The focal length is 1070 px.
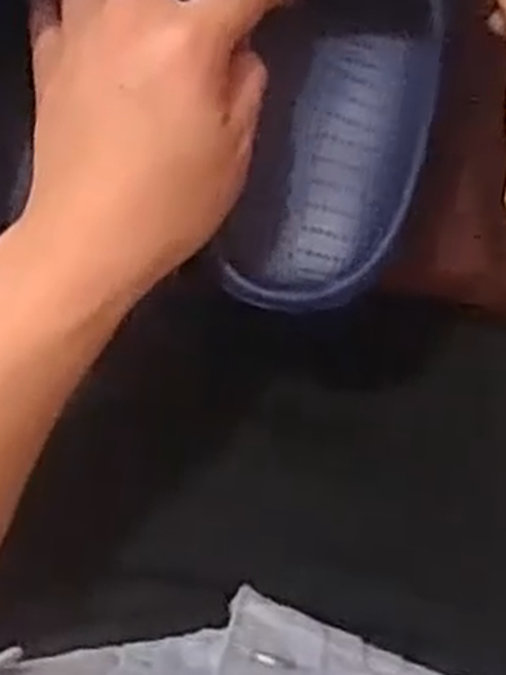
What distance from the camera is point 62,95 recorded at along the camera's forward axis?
378mm

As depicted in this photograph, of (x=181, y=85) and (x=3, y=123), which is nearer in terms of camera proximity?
(x=181, y=85)

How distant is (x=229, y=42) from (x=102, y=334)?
0.110 metres

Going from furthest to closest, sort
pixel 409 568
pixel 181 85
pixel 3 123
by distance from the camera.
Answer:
1. pixel 409 568
2. pixel 3 123
3. pixel 181 85

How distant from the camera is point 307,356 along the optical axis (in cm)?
47.1

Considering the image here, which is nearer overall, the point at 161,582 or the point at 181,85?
the point at 181,85

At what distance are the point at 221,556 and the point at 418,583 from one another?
87 millimetres

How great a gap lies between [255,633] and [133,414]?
146 millimetres

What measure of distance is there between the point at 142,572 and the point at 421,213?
201mm

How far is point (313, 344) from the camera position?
47.0cm

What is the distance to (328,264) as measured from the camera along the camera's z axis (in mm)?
398

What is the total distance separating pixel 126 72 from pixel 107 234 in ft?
0.187

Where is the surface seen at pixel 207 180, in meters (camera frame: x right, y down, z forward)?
(-0.016, -0.054, 0.364)

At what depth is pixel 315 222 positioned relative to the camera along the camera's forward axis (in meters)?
0.403

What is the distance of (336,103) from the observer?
1.344ft

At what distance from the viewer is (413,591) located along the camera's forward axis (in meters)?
0.456

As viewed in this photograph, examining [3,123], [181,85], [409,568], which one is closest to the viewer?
[181,85]

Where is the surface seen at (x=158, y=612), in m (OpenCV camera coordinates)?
(-0.042, 0.122, 0.481)

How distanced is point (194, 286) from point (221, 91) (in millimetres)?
125

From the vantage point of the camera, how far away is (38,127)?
0.389 metres

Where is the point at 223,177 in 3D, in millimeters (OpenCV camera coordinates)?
(-10, -55, 368)

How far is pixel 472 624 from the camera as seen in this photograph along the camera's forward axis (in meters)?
0.441

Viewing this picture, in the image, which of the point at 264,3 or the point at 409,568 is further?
the point at 409,568
